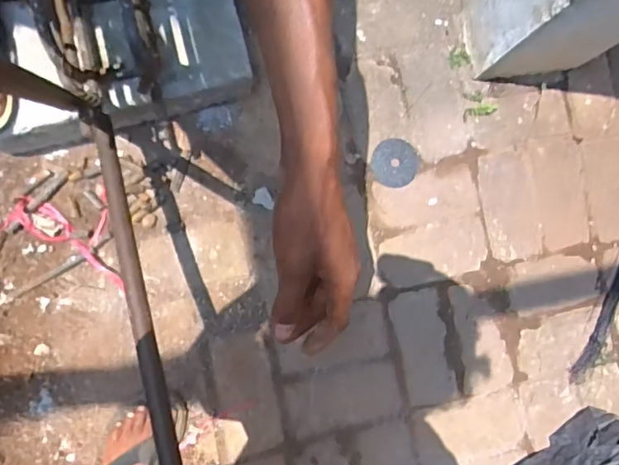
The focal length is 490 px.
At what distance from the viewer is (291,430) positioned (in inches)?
33.33

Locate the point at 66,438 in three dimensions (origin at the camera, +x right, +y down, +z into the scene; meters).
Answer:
(-0.392, 0.332, 0.803)

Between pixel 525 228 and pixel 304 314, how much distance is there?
68.0cm

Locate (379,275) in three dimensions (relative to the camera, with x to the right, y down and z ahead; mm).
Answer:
(128, 78, 886)

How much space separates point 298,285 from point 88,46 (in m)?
0.589

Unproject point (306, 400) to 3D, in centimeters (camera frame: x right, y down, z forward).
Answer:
(-0.4, 29.4, 85.7)

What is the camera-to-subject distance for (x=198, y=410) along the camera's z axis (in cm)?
82.6

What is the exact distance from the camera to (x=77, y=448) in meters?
0.804

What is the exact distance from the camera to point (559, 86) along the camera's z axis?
954 millimetres

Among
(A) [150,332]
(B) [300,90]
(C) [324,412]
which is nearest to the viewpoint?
(B) [300,90]

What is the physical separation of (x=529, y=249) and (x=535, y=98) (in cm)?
29.1

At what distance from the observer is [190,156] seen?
2.788 feet

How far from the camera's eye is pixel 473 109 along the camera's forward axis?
92.4cm

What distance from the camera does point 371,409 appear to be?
0.878 meters

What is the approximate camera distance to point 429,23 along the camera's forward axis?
3.053ft

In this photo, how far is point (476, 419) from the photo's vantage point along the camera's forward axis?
0.906 meters

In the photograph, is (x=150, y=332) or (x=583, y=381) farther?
(x=583, y=381)

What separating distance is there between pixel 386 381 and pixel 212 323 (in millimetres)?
329

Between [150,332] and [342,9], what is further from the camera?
[342,9]

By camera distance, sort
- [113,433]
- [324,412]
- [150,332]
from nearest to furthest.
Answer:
[150,332]
[113,433]
[324,412]

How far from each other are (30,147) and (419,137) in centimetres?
64.8

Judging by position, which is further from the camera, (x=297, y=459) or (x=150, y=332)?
(x=297, y=459)

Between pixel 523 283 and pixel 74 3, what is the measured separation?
0.878 meters
